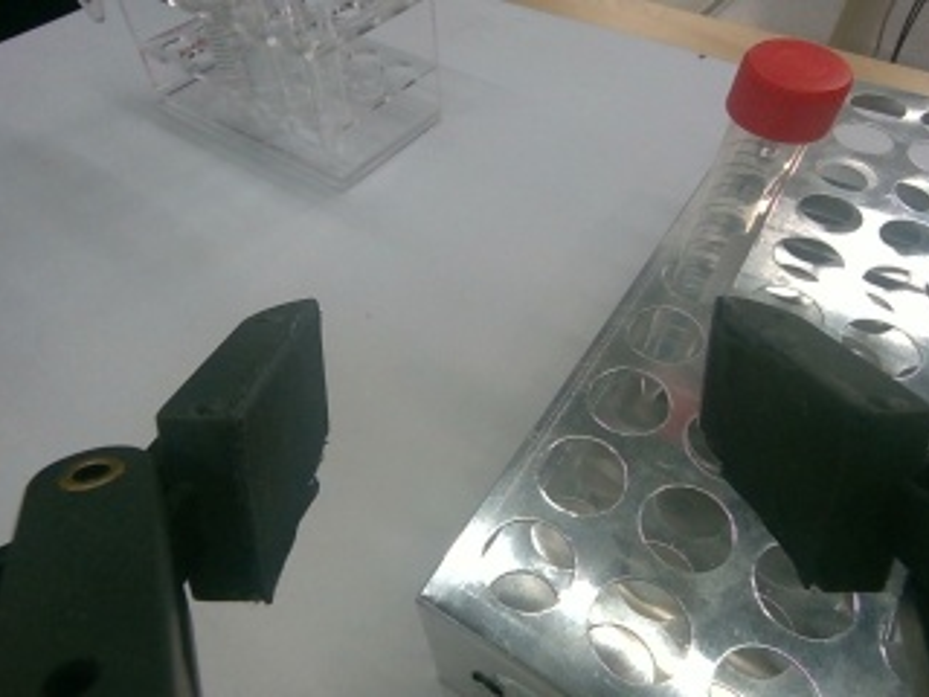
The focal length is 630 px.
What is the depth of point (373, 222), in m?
0.301
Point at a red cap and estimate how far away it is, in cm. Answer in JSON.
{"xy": [794, 79], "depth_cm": 11.8}
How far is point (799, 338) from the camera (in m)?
0.086
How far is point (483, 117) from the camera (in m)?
0.356
